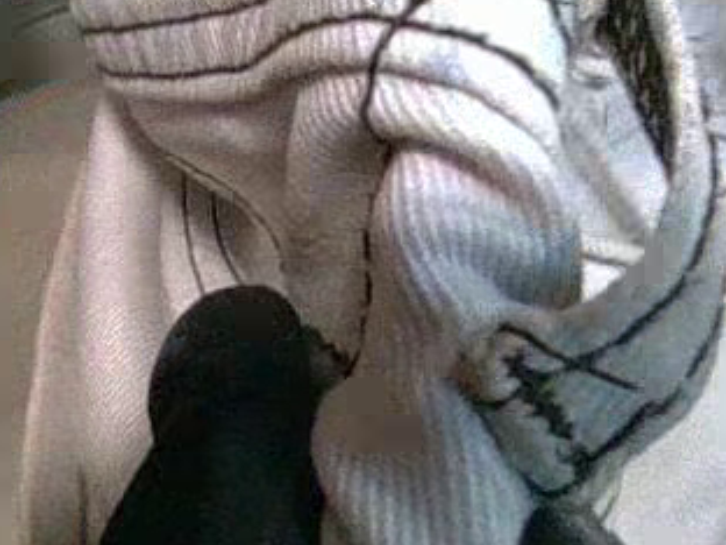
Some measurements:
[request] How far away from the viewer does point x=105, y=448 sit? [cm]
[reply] 10
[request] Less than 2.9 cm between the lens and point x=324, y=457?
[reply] no
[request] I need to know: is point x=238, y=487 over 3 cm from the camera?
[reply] yes
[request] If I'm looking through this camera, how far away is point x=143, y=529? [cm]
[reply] 7
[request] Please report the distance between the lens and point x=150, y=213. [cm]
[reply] 11
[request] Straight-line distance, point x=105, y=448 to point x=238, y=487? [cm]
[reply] 5
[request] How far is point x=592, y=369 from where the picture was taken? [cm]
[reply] 6
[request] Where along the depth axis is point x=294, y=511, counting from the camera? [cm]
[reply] 6
